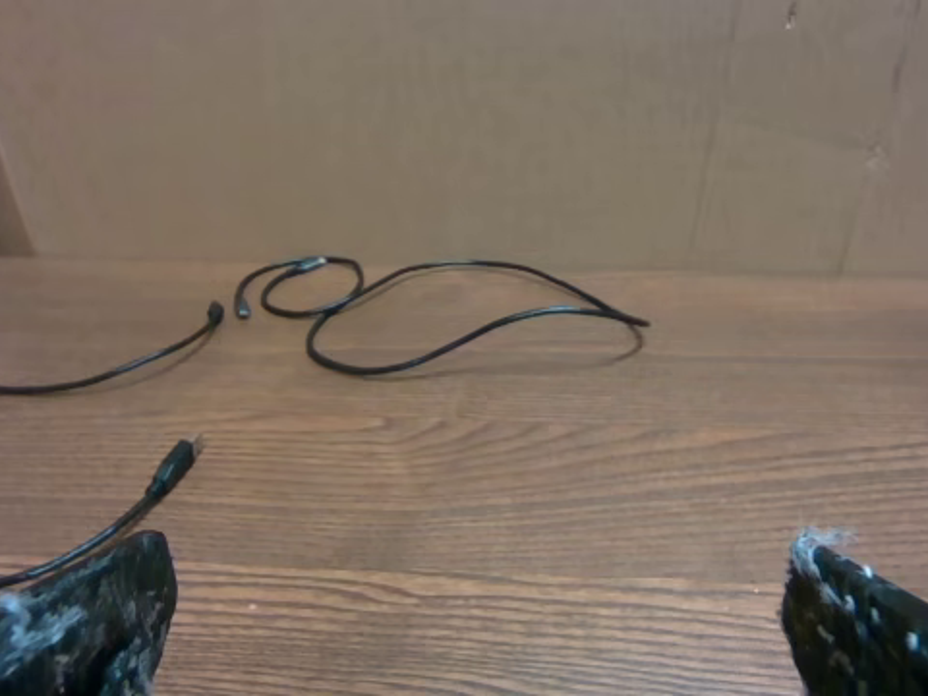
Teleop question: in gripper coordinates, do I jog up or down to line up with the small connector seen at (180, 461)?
down
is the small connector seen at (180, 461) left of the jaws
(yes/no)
yes
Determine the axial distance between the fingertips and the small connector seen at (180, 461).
0.227 m
